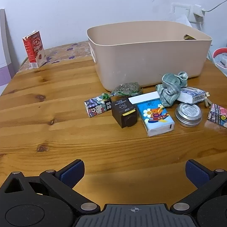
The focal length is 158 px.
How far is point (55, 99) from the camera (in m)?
0.332
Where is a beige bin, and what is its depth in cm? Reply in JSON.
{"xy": [148, 55], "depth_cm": 27.9}
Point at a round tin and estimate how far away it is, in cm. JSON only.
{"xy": [188, 114], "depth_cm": 27.1}
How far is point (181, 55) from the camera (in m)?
0.306
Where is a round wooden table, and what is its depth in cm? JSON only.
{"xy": [51, 137], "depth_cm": 26.1}
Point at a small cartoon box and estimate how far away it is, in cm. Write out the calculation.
Position in the image: (97, 106)
Edges: (86, 109), (111, 100)
Size in the image = √((111 − 86)² + (109 − 100)²) = 27 px
True size ≈ 5.0 cm
Distance from the camera = focal length × true size ÷ size in the image = 158 × 5.0 ÷ 27 = 29.3 cm
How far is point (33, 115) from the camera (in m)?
0.300
